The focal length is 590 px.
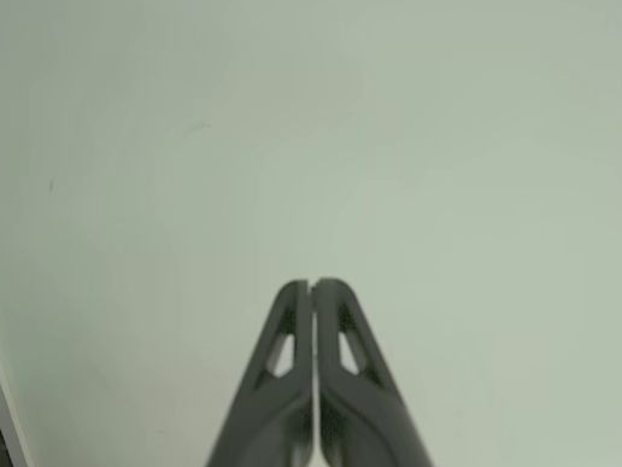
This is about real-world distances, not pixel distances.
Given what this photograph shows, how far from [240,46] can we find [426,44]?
193 millimetres

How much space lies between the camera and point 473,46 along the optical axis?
61.6 centimetres

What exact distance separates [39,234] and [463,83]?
53.6 centimetres

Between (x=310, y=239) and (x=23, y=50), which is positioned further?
(x=310, y=239)

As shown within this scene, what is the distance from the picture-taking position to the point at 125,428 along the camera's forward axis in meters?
0.881

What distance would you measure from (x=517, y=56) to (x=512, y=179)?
138 millimetres

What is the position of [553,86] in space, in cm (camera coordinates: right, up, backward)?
(25.9, 15.7, -63.3)

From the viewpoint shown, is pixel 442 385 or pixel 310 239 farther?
pixel 442 385

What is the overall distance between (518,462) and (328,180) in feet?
1.793

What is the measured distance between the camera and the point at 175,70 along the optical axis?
0.630 metres

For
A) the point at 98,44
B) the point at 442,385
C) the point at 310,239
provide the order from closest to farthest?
1. the point at 98,44
2. the point at 310,239
3. the point at 442,385

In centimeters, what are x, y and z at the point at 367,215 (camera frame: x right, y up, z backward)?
(6.7, 2.2, -70.6)

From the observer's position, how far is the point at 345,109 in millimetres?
648

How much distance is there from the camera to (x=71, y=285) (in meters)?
0.761

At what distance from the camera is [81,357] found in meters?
0.817

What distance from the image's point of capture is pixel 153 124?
659mm

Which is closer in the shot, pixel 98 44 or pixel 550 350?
pixel 98 44

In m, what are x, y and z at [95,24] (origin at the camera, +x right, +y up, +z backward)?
(-0.224, 0.217, -0.610)

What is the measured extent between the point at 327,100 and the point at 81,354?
494mm

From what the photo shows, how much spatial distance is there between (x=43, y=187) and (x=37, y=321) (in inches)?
8.12

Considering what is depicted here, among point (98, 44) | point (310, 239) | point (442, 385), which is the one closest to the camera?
point (98, 44)

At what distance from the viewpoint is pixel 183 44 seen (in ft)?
2.026

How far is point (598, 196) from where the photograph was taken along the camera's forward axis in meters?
0.689
